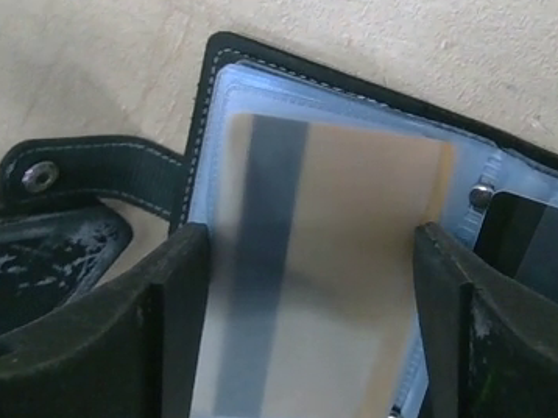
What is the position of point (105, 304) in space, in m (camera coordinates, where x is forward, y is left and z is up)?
(0.096, 0.026, -0.015)

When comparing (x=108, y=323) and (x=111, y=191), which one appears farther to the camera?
(x=111, y=191)

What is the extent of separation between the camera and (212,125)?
6.18 inches

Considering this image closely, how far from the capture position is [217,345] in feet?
0.577

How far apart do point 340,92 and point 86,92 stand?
85 mm

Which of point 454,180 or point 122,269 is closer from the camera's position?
point 454,180

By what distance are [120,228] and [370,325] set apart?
77mm

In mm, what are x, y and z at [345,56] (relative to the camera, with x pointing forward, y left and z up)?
(148, -16, 37)

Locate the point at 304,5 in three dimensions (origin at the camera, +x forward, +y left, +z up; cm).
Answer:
(14.8, -0.6, 5.0)

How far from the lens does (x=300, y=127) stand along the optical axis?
14.8 cm

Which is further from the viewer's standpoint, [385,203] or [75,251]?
[75,251]

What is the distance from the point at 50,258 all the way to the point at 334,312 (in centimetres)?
7.7

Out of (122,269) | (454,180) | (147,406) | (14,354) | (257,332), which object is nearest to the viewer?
(14,354)

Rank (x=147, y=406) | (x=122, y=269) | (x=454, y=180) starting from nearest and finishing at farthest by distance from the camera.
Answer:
1. (x=147, y=406)
2. (x=454, y=180)
3. (x=122, y=269)

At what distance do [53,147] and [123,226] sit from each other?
30mm

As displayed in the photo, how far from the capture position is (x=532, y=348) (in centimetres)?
7.3

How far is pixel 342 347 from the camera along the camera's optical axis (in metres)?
0.166

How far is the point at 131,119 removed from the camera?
0.184 m

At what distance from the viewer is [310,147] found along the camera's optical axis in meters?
0.149

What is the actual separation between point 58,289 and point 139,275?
7.4 cm

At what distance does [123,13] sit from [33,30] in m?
0.036

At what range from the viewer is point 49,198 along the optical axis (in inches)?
7.02

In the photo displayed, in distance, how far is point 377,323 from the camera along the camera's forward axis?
0.161 m
